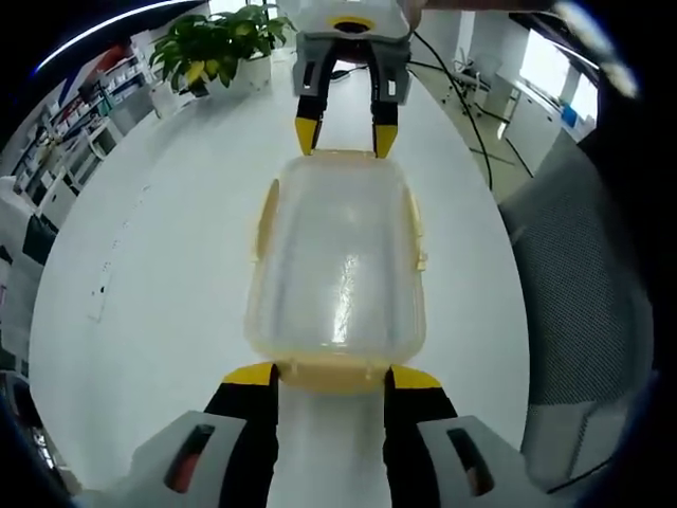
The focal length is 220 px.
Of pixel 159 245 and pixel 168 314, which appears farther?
pixel 159 245

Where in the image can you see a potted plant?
(217, 48)

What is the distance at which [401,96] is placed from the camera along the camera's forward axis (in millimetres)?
146

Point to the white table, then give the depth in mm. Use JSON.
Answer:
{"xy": [159, 276], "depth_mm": 215}

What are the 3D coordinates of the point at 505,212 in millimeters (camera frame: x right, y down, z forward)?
(253, -74, 257)

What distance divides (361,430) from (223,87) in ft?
2.380

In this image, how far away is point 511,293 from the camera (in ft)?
0.661

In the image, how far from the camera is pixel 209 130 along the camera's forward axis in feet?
1.226

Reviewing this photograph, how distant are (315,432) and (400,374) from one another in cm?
11.5

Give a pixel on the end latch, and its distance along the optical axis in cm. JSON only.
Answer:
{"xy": [333, 370], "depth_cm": 10.8}

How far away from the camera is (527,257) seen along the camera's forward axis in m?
0.228

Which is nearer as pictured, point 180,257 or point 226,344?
point 226,344

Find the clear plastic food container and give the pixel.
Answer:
[340,265]

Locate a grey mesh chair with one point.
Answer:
[592,286]

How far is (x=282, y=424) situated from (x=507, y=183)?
2.269 m

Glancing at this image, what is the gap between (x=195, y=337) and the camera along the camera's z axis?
18.4cm

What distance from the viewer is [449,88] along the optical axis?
8.597 ft

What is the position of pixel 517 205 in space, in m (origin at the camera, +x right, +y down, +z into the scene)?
(0.266, -0.082, 0.239)

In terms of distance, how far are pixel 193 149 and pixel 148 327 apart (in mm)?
346

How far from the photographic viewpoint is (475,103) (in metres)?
2.231

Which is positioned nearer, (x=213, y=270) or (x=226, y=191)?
(x=213, y=270)

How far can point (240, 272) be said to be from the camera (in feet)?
0.713
